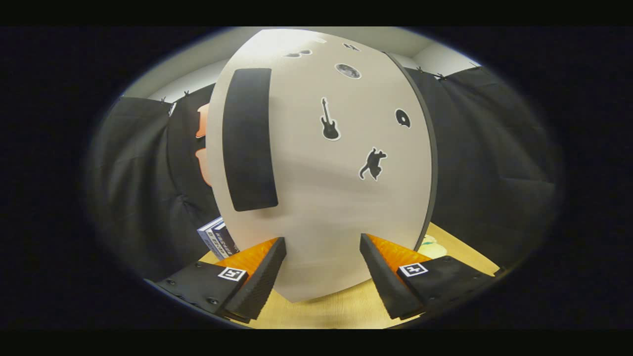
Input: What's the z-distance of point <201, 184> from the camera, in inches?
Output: 31.9 inches
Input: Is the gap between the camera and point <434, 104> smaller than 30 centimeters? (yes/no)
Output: No
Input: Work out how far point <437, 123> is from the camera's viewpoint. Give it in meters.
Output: 0.746 meters
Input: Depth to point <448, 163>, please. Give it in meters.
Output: 0.771 meters
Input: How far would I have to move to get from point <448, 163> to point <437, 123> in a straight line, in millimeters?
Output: 297 millimeters
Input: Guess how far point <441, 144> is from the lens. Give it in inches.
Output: 30.1 inches
